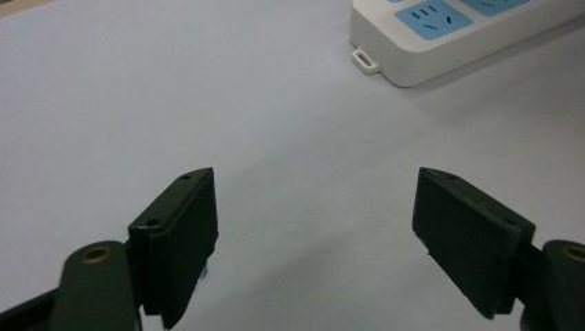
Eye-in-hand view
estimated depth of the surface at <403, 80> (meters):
0.187
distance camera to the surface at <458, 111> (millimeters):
180
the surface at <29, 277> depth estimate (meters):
0.147
